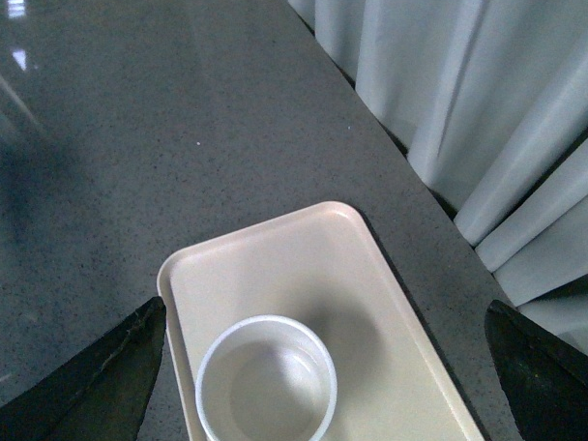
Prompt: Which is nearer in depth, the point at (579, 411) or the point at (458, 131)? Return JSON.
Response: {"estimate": "point at (579, 411)"}

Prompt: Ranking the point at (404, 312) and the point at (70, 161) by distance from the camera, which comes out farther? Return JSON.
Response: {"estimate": "point at (70, 161)"}

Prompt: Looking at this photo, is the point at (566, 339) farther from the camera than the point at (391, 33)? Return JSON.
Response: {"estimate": false}

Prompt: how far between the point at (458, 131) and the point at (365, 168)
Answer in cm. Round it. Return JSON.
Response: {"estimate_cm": 11}

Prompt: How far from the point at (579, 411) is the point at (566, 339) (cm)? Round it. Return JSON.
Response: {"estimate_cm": 34}

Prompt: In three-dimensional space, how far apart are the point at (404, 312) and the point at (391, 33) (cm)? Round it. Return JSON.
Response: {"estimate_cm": 30}

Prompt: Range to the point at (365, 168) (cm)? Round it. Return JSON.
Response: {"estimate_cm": 45}

